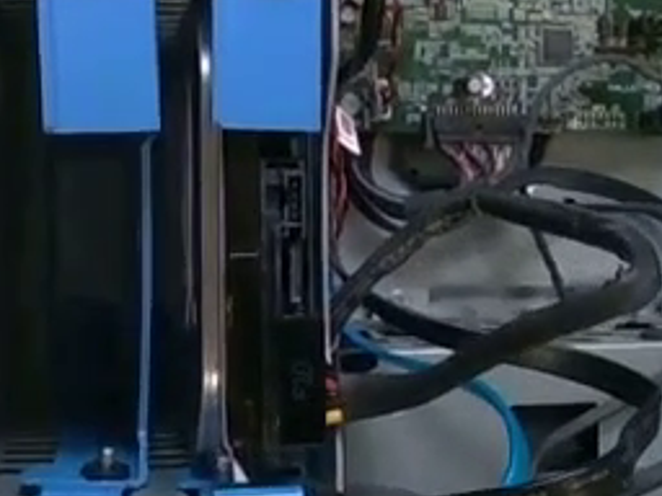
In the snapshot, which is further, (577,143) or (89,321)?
(577,143)

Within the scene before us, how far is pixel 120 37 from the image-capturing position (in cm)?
18.0

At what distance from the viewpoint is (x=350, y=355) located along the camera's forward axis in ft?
0.782

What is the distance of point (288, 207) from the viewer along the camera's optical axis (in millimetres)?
192

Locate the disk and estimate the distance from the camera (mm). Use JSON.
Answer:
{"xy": [272, 220], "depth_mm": 191}

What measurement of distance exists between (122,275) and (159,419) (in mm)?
94

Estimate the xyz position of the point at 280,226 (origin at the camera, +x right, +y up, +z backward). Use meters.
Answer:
(-0.010, 0.004, -0.191)

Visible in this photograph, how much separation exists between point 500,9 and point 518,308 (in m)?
0.101

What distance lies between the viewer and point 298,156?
0.632ft

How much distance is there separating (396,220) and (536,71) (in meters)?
0.069

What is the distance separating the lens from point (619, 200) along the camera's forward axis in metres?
0.357

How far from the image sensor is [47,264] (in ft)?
1.011

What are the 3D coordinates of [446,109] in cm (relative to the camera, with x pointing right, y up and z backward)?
(3.6, 4.4, -33.1)

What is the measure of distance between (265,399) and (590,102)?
0.201 m

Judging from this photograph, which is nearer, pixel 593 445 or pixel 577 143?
pixel 593 445

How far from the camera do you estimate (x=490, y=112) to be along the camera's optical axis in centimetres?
33.8

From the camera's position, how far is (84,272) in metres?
0.310
